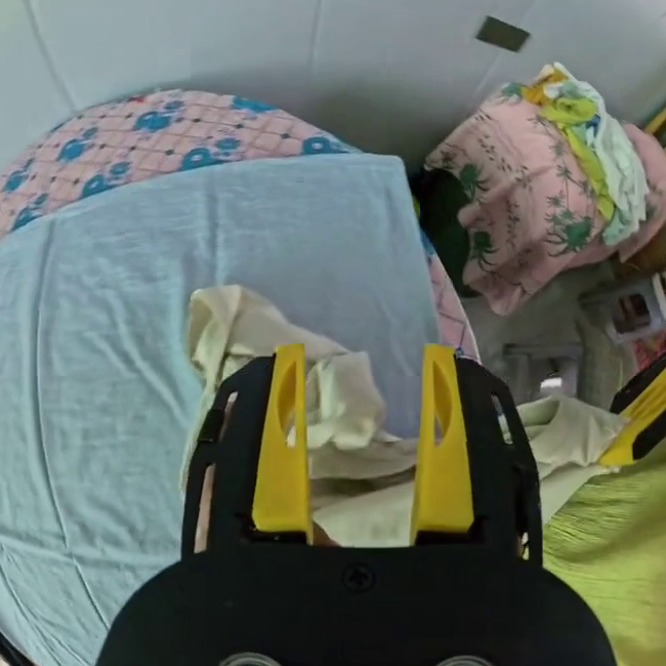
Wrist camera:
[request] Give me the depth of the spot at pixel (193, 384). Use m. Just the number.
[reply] 0.371
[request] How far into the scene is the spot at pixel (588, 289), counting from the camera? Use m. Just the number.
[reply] 1.858
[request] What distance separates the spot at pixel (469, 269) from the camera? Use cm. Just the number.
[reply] 123.4
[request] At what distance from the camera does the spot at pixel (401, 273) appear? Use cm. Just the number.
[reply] 44.2
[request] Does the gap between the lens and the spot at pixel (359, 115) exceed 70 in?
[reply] no
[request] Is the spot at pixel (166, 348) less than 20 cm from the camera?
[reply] no
